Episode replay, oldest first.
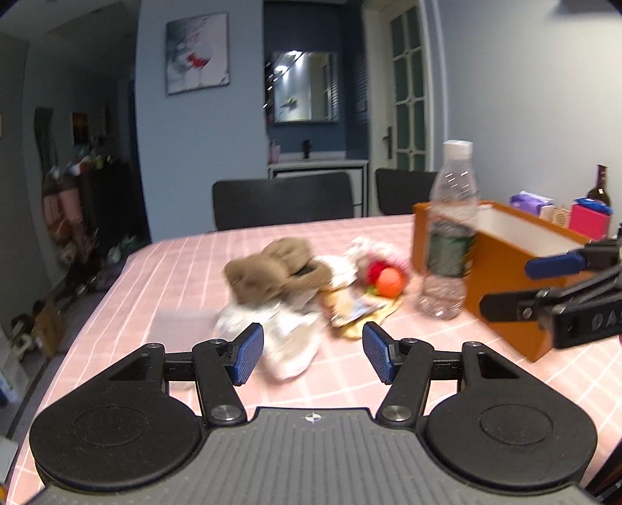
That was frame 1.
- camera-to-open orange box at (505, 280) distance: 29 cm.
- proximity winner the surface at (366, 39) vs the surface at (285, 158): The surface at (366, 39).
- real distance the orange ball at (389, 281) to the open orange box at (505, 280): 16 cm.
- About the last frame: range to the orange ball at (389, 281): 38 cm.
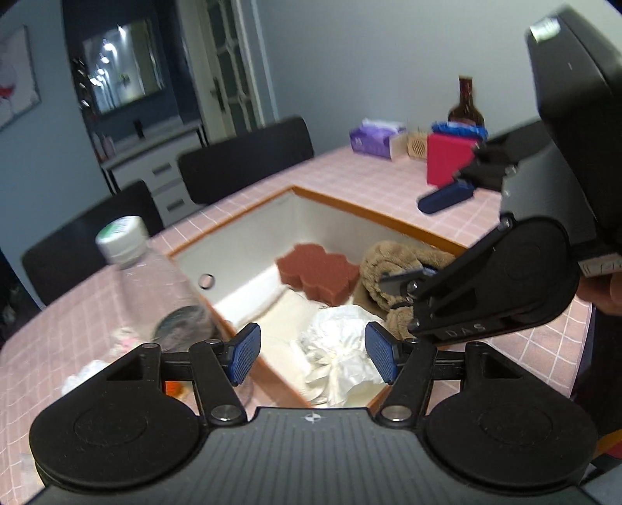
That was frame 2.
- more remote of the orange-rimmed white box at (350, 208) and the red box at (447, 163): The red box.
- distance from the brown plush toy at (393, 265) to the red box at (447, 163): 39 cm.
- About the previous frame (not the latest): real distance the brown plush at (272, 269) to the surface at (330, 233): 40 cm.
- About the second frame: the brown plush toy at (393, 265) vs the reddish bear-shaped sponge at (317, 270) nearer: The brown plush toy.
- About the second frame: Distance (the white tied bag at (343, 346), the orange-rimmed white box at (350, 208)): 18 cm.
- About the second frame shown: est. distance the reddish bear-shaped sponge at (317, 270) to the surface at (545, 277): 32 cm.
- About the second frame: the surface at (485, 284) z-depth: 11 cm.
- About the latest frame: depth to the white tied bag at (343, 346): 26 cm.
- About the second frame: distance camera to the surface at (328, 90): 91 cm.
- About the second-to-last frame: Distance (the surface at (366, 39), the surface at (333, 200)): 179 cm.
